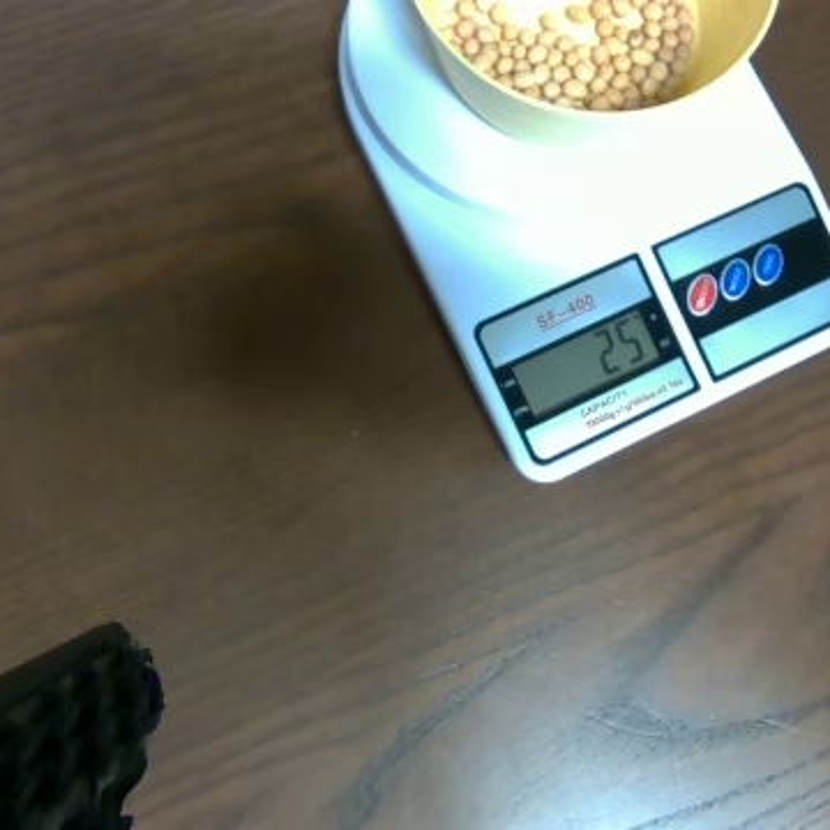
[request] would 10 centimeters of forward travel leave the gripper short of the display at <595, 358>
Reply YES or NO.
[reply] YES
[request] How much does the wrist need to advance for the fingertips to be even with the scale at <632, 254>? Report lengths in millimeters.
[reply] 202
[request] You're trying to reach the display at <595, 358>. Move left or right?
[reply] right
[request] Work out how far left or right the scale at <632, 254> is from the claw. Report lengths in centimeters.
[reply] right by 4.4
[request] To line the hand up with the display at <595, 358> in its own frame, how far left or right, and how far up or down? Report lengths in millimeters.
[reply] right by 30, then down by 28
